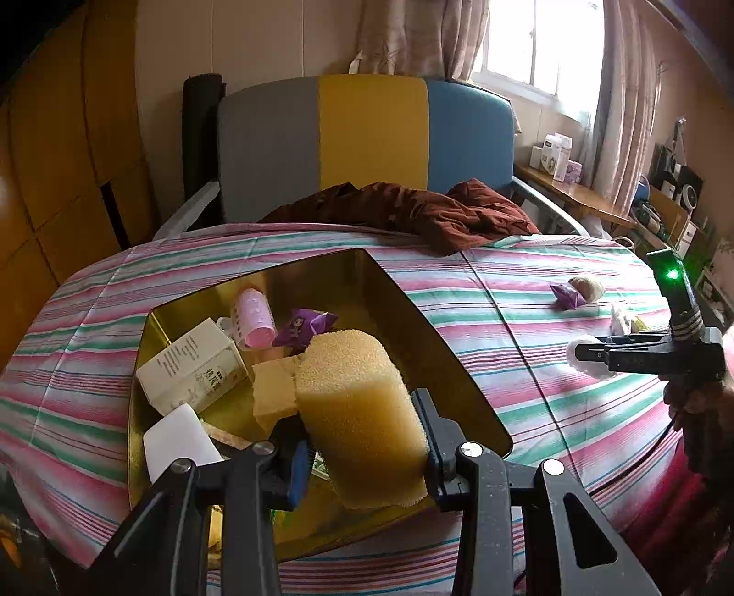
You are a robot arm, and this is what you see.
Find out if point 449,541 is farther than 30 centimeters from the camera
no
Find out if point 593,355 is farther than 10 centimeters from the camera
yes
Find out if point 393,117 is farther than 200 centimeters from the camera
no
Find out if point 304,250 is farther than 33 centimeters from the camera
yes
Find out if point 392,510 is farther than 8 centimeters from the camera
yes
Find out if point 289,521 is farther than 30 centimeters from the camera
no
